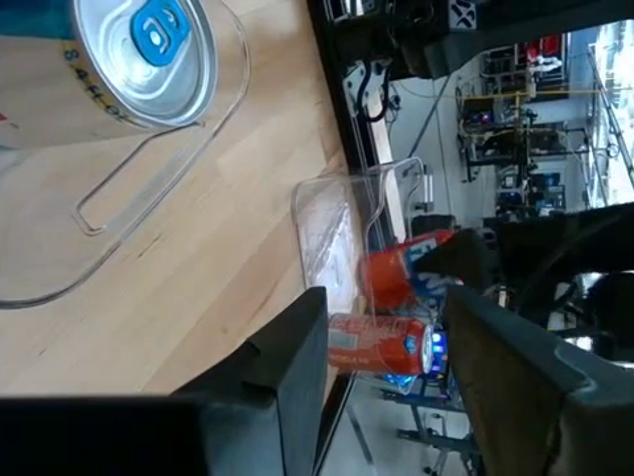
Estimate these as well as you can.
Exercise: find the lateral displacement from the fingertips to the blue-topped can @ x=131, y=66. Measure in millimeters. Just about 71 mm left.
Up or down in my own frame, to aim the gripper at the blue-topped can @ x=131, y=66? Move the gripper up.
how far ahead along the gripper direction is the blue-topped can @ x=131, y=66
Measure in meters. Roughly 0.04 m.
